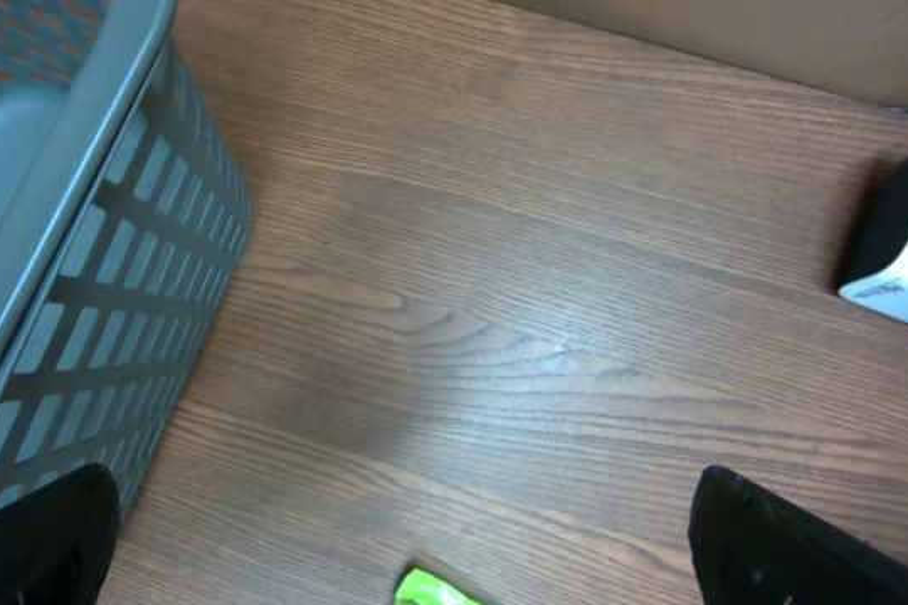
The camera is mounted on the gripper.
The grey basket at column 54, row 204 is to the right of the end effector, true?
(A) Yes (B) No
B
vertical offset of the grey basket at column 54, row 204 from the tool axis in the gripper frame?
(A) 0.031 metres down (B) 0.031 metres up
B
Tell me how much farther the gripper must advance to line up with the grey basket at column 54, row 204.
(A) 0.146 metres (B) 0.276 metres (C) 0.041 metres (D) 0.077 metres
D
